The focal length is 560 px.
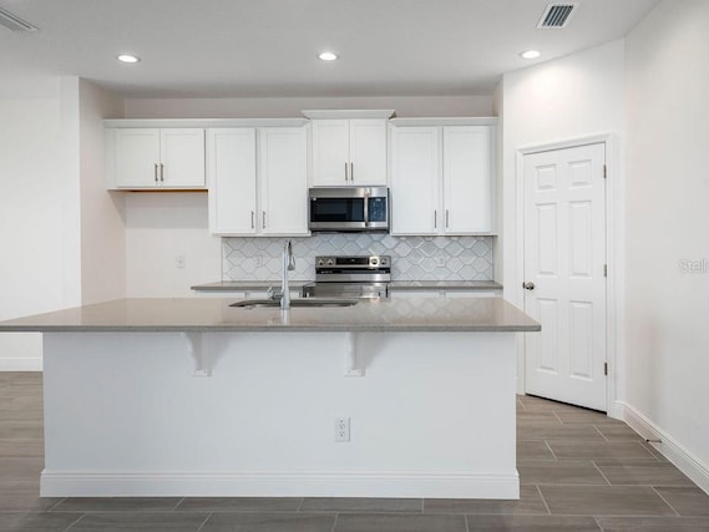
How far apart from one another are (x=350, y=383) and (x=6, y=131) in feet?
15.1

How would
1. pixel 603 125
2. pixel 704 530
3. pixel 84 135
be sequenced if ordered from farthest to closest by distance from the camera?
pixel 84 135
pixel 603 125
pixel 704 530

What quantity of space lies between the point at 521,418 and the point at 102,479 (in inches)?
104

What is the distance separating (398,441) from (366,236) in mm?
2868

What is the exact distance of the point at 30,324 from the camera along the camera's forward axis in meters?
2.34

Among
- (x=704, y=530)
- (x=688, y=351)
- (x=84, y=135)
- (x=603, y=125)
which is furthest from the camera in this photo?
(x=84, y=135)

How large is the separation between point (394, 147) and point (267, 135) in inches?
44.3

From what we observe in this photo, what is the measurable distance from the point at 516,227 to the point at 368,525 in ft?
9.31

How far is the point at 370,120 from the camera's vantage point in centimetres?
491

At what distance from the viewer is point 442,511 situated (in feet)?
8.09

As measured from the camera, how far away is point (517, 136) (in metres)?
4.50

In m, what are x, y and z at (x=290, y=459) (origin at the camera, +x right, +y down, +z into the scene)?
(-0.30, 0.91, 2.63)

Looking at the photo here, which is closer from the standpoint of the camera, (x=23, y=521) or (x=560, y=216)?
(x=23, y=521)

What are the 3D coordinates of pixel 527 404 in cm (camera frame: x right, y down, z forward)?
(130, 104, 421)

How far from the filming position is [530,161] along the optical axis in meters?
4.39

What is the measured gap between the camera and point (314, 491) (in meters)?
2.61

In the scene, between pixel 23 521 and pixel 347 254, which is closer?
pixel 23 521

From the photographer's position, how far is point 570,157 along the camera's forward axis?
4.13 m

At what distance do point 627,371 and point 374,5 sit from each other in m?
2.89

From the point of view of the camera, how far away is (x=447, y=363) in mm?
2594

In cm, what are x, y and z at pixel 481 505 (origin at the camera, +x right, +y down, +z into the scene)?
(57, 108, 253)

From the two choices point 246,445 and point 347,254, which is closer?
point 246,445

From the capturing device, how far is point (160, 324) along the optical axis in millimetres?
2308
